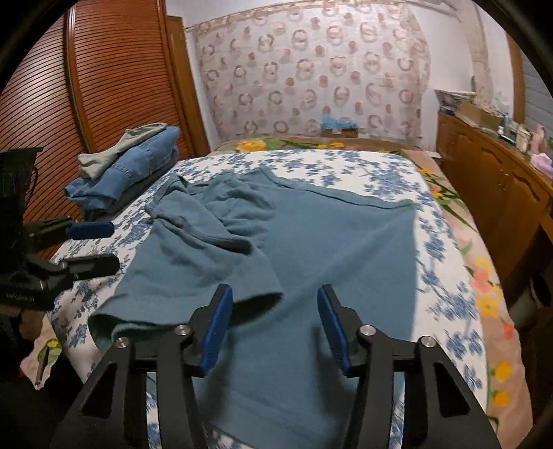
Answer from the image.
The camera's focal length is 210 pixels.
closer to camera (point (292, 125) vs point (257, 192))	Point (257, 192).
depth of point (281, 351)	12.9 cm.
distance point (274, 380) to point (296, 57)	224.8 cm.
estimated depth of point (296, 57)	150.1 cm.
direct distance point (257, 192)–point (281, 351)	20.1 cm.
